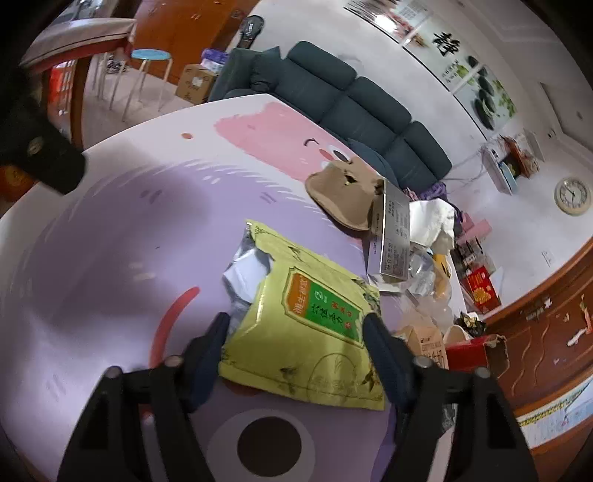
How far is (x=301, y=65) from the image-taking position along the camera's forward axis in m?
1.334

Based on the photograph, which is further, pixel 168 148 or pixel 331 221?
pixel 331 221

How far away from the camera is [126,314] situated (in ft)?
0.299

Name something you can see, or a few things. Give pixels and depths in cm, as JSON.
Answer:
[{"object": "cartoon-print tablecloth", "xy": [111, 241], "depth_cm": 10.3}, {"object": "yellow packet", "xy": [297, 334], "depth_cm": 11.9}]

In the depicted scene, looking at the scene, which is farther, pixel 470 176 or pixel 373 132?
pixel 470 176

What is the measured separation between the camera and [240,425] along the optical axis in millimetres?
93

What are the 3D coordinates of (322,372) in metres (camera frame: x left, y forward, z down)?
(-0.014, 0.121, 0.069)

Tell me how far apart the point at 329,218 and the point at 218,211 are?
5.12 inches

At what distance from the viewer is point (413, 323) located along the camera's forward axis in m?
0.237

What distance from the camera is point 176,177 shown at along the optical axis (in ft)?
0.521

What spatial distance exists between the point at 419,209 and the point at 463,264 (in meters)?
1.974

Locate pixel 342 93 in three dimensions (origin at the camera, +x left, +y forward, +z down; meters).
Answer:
(-0.359, 1.456, -1.303)

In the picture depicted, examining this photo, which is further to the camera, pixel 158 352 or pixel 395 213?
pixel 395 213

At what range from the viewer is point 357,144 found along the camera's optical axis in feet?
4.232

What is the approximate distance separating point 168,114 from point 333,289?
0.861ft

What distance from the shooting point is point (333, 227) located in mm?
246

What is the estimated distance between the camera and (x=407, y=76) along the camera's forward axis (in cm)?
132.6

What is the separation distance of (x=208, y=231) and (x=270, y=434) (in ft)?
0.452
